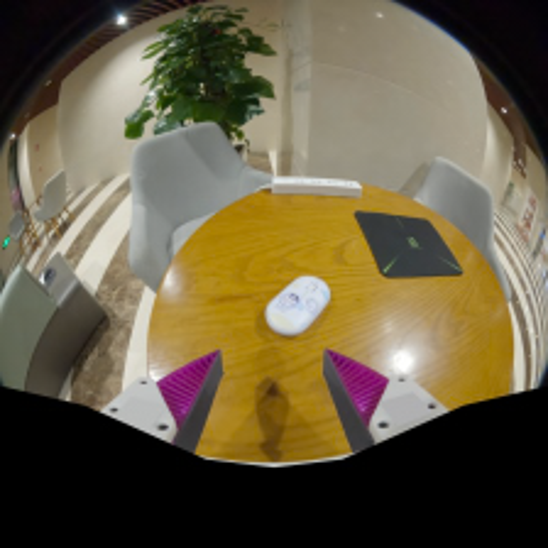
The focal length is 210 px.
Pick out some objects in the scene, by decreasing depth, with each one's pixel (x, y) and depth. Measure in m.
gray chair: [179, 177]; 0.864 m
white power strip: [280, 184]; 0.496 m
black mouse pad: [402, 245]; 0.388 m
white computer mouse: [294, 309]; 0.266 m

